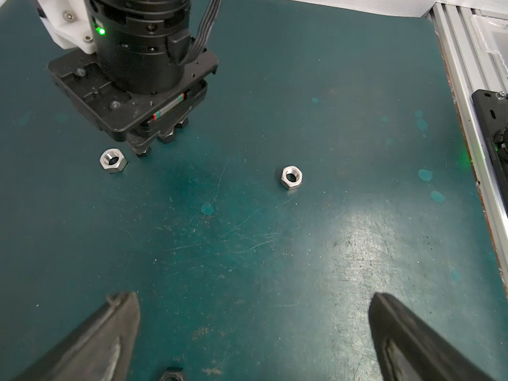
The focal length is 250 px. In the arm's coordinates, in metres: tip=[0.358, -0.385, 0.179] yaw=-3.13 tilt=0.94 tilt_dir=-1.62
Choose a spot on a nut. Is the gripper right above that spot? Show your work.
Nut: at (114, 161)
Spot straight below the gripper: (241, 303)
Offset right in the picture ≈ -0.151 m
Offset up in the picture ≈ 0.138 m
Picture right, in the arm's axes = (cos(yaw), sin(yaw)) = (cos(-3.13), sin(-3.13)) = (-1.000, -0.012)
Picture up, in the arm's axes = (-sin(yaw), cos(yaw)) = (0.012, -1.000)
Move = offset right * picture right + offset up * picture up = -0.151 * (-1.000, -0.012) + 0.138 * (0.012, -1.000) = (0.153, -0.136) m
Target = tip + move = (0.358, -0.385) + (0.153, -0.136) = (0.511, -0.521) m
Length of the move = sqrt(0.153^2 + (-0.136)^2) = 0.205 m
Lined up (within 0.02 m)? 0.205 >= 0.02, so no
